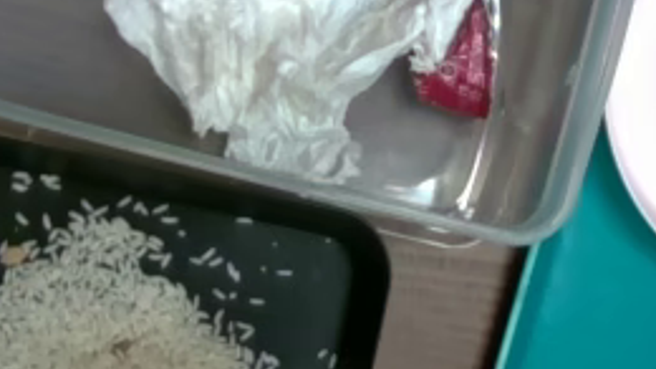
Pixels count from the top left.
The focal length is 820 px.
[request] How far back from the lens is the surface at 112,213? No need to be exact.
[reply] 353 millimetres
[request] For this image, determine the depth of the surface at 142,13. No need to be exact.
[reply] 337 millimetres
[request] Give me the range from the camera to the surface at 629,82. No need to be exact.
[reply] 375 millimetres
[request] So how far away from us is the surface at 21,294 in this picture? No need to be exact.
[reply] 347 millimetres
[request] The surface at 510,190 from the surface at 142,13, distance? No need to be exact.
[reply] 168 millimetres
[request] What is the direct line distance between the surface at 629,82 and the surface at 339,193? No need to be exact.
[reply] 160 millimetres
